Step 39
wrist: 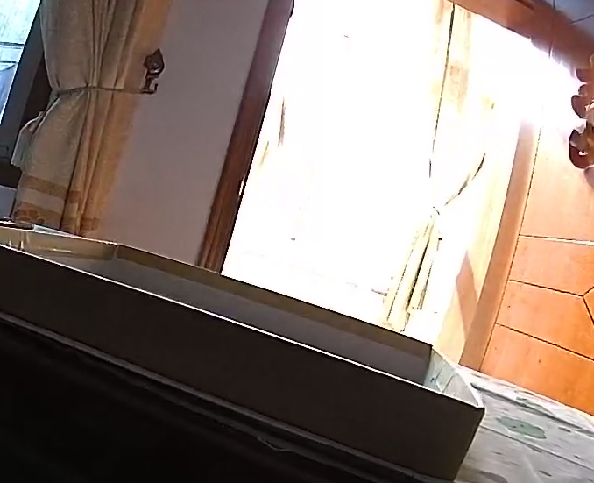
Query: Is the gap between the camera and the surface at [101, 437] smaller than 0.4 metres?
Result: Yes.
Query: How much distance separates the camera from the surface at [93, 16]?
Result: 1.19 metres.
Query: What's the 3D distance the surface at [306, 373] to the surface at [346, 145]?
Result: 2.95 metres.
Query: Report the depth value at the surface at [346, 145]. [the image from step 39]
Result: 3.06 metres.
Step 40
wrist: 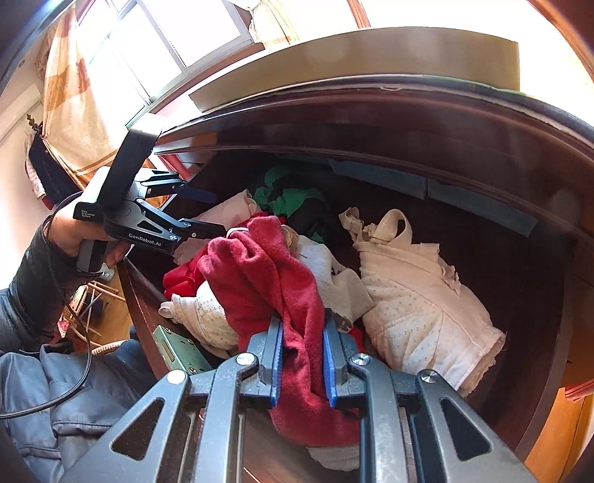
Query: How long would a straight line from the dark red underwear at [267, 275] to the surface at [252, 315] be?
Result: 0.02 metres.
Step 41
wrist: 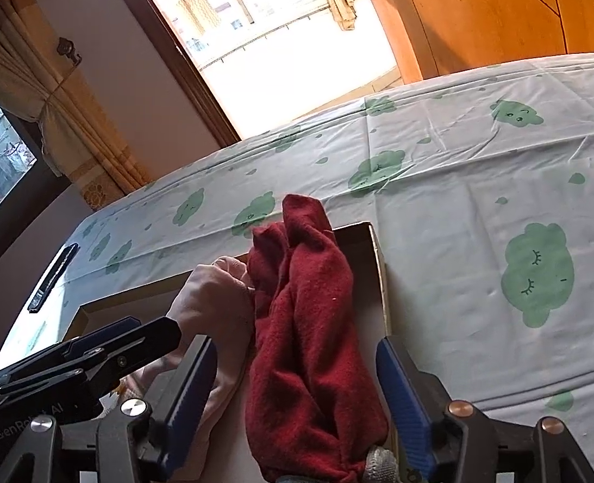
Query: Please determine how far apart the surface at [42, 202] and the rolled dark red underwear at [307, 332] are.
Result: 1.30 metres.
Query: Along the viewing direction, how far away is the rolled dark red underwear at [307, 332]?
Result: 0.11 metres.
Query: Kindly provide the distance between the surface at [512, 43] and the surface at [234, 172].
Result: 0.74 metres.
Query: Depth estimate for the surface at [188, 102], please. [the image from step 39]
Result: 1.32 metres.
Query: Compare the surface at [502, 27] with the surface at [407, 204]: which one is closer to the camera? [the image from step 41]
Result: The surface at [407, 204].
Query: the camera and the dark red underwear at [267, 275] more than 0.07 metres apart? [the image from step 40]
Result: Yes.
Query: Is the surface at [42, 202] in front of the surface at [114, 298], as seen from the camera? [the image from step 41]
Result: No.
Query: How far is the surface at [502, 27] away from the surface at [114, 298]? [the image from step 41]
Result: 0.93 metres.
